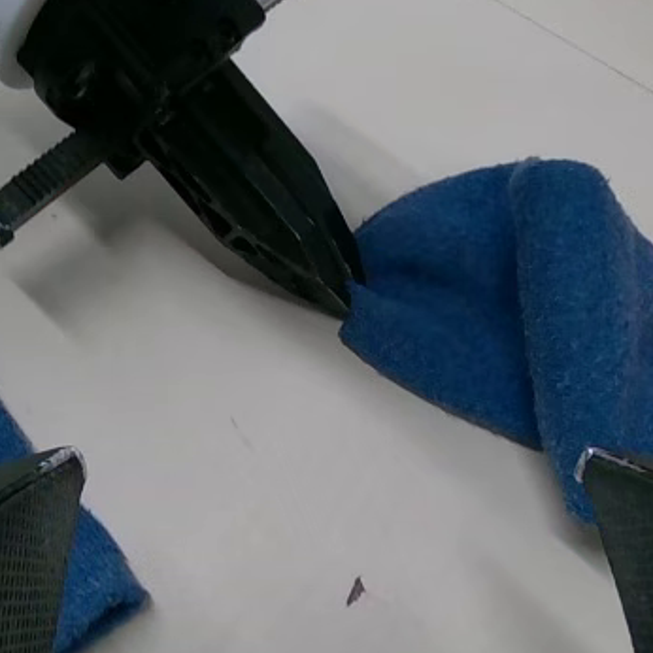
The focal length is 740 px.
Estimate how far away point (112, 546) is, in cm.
16.2
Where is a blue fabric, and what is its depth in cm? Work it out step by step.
Pixel: (516, 302)
Edge pixels: (491, 427), (635, 231)
Span in pixels = sqrt((635 - 491)^2 + (427 - 231)^2) = 243 px
Real span ≈ 6.4 cm
Distance from the camera = focal length * real span / span in pixels = 740 * 6.4 / 243 = 19.5 cm
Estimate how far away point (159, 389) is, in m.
0.194
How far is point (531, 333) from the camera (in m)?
0.185
